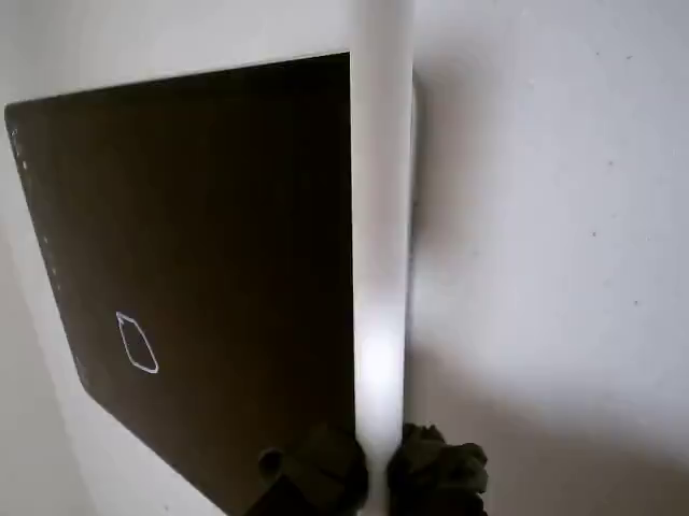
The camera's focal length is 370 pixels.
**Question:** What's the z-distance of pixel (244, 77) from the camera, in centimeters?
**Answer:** 8.9 cm

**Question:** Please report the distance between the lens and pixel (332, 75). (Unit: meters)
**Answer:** 0.076 m

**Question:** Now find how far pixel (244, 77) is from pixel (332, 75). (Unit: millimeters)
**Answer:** 25 mm

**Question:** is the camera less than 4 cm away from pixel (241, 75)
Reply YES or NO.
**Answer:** NO

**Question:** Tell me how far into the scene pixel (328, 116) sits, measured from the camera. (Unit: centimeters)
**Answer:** 7.8 cm

